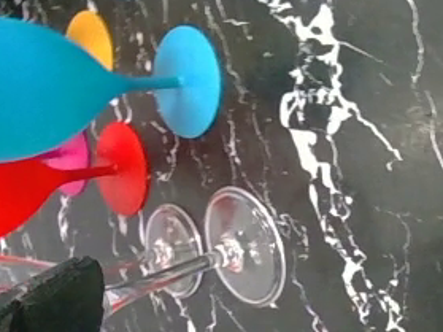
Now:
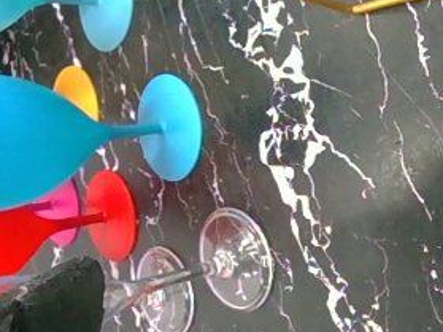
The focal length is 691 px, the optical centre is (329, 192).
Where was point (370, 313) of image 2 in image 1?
[388, 289]
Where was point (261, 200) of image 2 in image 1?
[279, 165]
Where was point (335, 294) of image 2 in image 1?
[352, 267]
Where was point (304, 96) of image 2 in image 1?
[331, 58]
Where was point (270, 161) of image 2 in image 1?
[291, 124]
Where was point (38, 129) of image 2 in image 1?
[52, 78]
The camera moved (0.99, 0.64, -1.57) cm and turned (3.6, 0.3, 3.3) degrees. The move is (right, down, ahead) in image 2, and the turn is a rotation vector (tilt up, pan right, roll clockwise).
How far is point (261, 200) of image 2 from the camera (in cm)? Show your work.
Same point in image 1: (279, 165)
Lens distortion: small
Without the rotation = (279, 165) rotated by (-3.6, -0.3, -3.3) degrees = (275, 211)
Disparity in x = 275 - 261 = 14 px
Pixels from centre = 275 - 329 = -54 px
Depth = (focal length × move right - pixels from centre × move ahead) / disparity = (691 × 0.99 - (-54) × (-1.57)) / 14 = (684.09 - 84.78) / 14 = 599.31 / 14 = 42.8 cm
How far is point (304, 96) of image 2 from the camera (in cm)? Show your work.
Same point in image 1: (331, 58)
Lens distortion: small
Without the rotation = (331, 58) rotated by (-3.6, -0.3, -3.3) degrees = (321, 103)
Disparity in x = 321 - 304 = 17 px
Pixels from centre = 321 - 329 = -8 px
Depth = (focal length × move right - pixels from centre × move ahead) / disparity = (691 × 0.99 - (-8) × (-1.57)) / 17 = (684.09 - 12.56) / 17 = 671.53 / 17 = 39.5 cm
